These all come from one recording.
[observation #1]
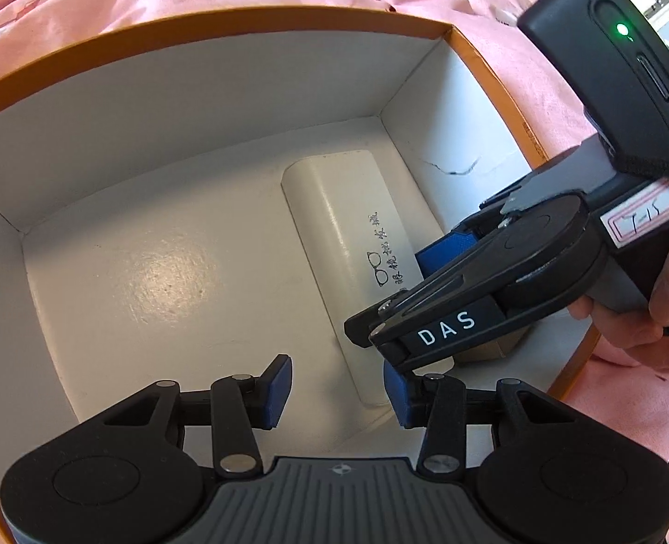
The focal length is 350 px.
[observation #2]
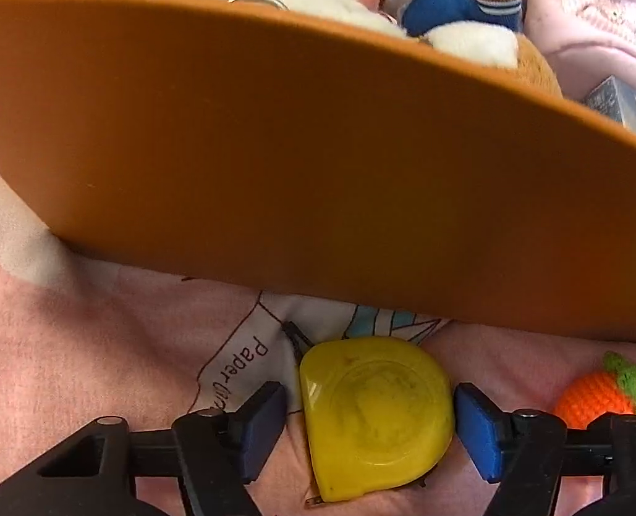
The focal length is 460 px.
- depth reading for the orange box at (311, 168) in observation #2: 0.071 m.
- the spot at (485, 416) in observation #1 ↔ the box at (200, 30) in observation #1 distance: 0.181 m.
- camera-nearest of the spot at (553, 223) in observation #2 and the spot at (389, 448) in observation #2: The spot at (553, 223) in observation #2.
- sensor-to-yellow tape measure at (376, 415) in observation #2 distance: 0.135 m.
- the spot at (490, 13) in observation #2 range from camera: 0.121 m.
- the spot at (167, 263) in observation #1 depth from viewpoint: 0.186 m.
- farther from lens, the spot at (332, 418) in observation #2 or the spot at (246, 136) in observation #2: The spot at (332, 418) in observation #2.
